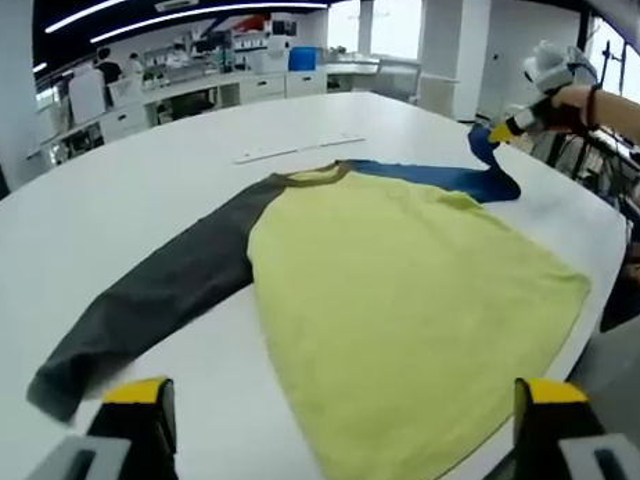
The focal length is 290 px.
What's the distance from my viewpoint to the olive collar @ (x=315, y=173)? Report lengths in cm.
Approximately 47.2 centimeters
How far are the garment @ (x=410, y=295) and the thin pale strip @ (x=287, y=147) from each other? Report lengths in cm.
Approximately 44.3 centimeters
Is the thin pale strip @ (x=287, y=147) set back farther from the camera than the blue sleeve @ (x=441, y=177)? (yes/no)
Yes
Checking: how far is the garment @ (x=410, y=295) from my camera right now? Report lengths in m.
Approximately 0.271 meters
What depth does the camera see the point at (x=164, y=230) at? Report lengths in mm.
Approximately 370 millimeters
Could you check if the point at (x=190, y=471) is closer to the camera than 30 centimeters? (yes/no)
Yes
